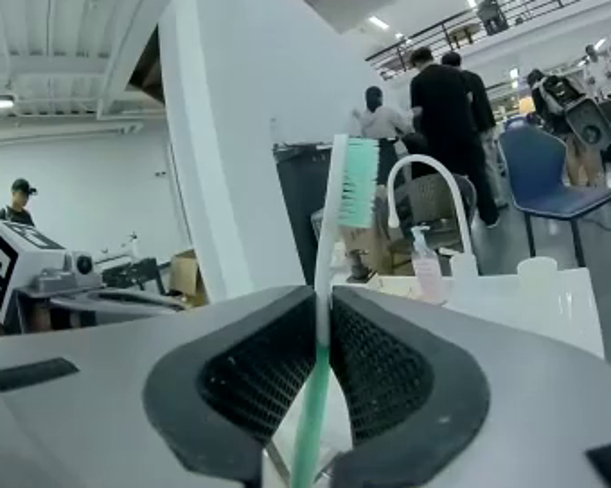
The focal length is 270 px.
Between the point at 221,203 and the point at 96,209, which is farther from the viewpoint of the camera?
the point at 96,209

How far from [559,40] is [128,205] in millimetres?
8096

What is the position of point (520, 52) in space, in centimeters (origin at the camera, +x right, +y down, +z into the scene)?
(449.9, -358.7, 362.8)

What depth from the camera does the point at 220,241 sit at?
1042mm

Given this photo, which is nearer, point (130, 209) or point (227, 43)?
point (227, 43)

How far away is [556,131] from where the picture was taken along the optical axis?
1.655m

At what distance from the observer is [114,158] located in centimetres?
328.7

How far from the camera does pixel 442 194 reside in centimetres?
135.9

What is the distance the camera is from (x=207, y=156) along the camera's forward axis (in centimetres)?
92.8

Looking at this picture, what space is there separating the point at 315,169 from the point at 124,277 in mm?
1466

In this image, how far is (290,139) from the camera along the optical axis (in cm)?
189.9

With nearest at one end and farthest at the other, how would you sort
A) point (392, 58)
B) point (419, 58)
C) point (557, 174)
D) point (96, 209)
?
1. point (557, 174)
2. point (419, 58)
3. point (96, 209)
4. point (392, 58)

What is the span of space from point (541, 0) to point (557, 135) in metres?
4.645

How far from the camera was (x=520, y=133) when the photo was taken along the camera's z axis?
1133mm

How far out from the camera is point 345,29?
570.7cm

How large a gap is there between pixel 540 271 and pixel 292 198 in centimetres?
112.9

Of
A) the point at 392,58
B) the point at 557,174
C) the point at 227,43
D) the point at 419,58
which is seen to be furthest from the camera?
the point at 392,58

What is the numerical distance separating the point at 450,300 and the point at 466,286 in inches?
2.61

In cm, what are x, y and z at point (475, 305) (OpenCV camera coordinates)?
(36.1, 15.4, 55.1)

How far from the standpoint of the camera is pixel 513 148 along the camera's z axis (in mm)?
1133

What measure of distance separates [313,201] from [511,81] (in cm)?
652.3

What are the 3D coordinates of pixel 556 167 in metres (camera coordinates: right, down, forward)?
(1.366, -0.313, 1.104)

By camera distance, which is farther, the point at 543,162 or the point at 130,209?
the point at 130,209
